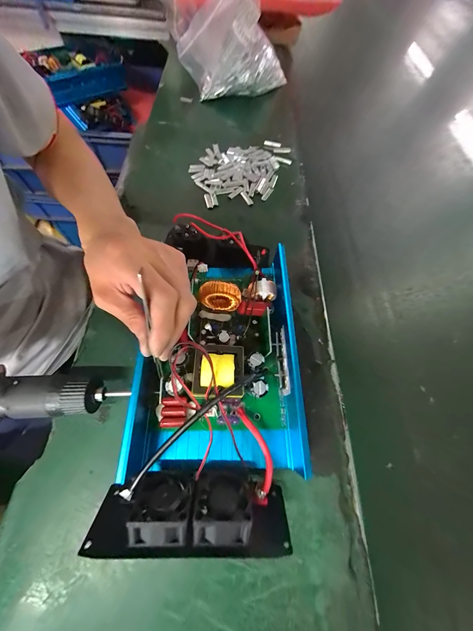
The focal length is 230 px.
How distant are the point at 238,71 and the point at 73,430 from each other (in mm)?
622

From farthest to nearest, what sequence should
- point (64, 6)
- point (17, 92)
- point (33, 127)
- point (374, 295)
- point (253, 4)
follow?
point (374, 295), point (64, 6), point (253, 4), point (33, 127), point (17, 92)

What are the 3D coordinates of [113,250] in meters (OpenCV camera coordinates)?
(-0.088, -0.047, 0.164)

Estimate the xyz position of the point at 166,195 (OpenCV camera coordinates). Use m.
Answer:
(-0.125, -0.215, 0.409)

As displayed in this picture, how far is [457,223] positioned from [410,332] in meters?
0.505

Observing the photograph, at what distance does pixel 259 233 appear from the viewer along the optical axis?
1.127ft

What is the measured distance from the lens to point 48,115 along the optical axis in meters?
0.242

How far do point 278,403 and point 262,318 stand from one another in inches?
3.35

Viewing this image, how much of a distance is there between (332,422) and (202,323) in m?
0.168

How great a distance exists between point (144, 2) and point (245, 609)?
4.152ft

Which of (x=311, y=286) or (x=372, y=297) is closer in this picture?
(x=311, y=286)

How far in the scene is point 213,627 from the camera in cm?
16.7

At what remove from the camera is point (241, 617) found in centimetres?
17.0

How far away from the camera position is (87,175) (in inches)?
10.31

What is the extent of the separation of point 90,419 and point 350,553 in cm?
25.5

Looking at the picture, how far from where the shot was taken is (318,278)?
303mm

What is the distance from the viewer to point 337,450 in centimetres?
21.8

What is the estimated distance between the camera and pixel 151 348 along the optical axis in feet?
0.544

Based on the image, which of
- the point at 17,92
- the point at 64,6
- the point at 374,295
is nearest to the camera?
the point at 17,92

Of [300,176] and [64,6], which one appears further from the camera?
[64,6]

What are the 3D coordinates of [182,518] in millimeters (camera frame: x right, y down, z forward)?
(-35, 132, 149)

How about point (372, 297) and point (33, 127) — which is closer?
point (33, 127)

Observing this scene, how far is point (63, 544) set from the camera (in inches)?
7.32
